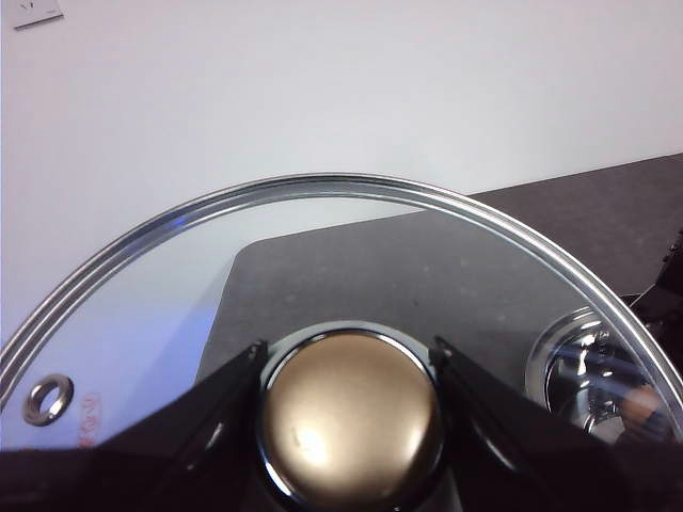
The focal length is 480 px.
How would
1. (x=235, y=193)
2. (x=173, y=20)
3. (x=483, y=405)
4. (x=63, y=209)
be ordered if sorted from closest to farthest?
(x=483, y=405) < (x=235, y=193) < (x=173, y=20) < (x=63, y=209)

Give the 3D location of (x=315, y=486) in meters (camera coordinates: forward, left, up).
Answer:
(0.094, 0.007, -0.045)

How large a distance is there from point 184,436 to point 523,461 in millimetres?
56

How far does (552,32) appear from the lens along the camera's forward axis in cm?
78.3

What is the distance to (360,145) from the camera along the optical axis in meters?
0.892

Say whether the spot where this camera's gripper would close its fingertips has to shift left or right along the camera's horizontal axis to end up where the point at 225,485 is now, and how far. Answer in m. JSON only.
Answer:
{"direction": "left", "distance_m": 0.024}

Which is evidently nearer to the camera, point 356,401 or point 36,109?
point 356,401

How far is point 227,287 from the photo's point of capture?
2.621 ft

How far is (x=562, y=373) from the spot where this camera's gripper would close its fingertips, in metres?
0.375

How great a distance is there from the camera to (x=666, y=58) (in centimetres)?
80.1

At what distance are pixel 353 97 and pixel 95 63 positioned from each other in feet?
1.383

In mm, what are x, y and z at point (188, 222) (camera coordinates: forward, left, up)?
(198, 66, 14)

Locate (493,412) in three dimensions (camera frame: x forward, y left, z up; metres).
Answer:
(0.090, -0.027, -0.029)

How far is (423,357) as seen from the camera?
117 mm

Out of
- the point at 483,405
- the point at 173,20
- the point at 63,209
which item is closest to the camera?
the point at 483,405

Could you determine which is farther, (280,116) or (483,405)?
(280,116)

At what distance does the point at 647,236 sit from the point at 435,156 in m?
0.371

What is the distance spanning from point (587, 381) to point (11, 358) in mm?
426

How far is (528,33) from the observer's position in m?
0.784

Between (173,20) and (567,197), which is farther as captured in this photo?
(567,197)

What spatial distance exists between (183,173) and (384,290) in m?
0.439

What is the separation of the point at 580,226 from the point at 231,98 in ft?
2.014

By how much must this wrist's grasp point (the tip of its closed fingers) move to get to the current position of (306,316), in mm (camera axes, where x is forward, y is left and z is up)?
(622, 67, -67)

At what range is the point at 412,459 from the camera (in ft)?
0.317

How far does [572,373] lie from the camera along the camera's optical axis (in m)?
0.441

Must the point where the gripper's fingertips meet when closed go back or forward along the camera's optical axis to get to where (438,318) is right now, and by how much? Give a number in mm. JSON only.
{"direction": "forward", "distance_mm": 551}

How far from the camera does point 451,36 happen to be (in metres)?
0.787
